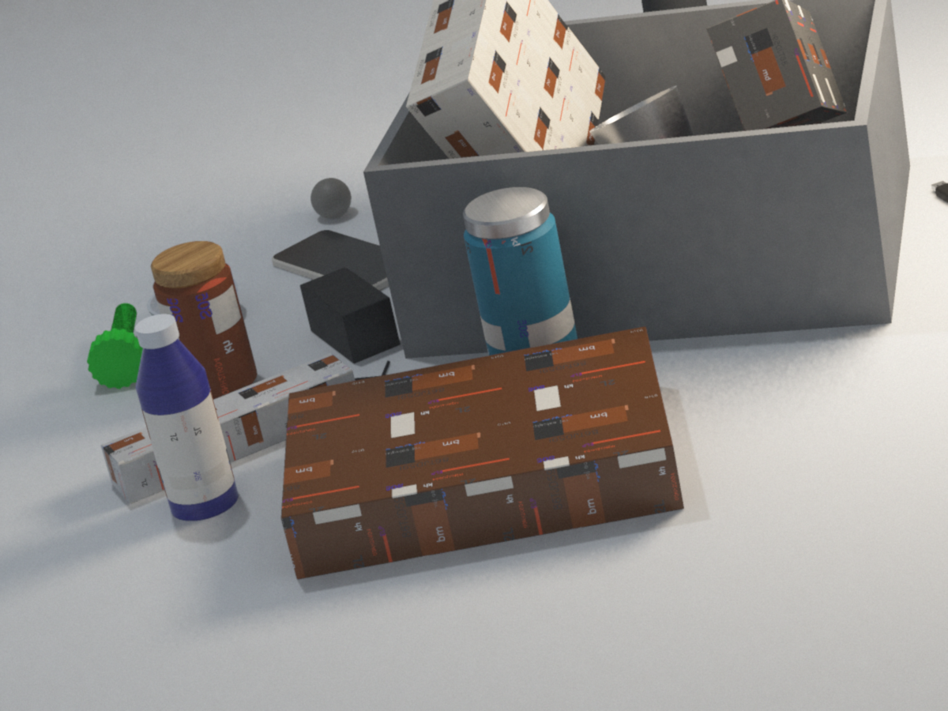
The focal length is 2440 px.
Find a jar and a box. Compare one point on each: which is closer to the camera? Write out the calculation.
Jar: at (205, 312), depth ≈ 197.5 cm
Box: at (476, 453), depth ≈ 174.8 cm
Compare the depths: 174.8 < 197.5
Closer to the camera: box
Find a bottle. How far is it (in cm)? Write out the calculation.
Pixel: (182, 424)
Opposite edges: (152, 316), (209, 517)
Span in the image = √((209 - 152)² + (517 - 316)²) = 209 px
Actual span ≈ 16.1 cm
Depth = focal length · actual span / span in the image = 2440 · 16.1 / 209 = 188.0 cm
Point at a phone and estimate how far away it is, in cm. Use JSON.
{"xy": [333, 257], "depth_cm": 221.4}
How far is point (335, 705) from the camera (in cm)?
159.4
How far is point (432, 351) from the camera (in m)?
2.015
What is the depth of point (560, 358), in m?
1.855
